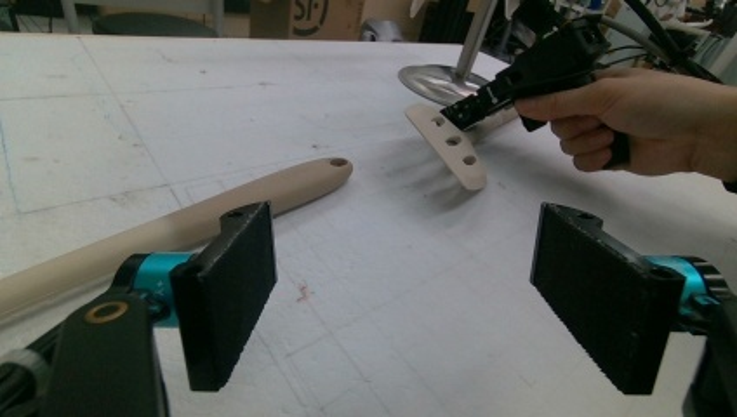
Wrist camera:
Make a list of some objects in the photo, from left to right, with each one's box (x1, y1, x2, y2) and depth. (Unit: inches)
- beige wooden handle: [0, 158, 353, 320]; 6.5 in
- metal stand: [398, 0, 497, 106]; 17.8 in

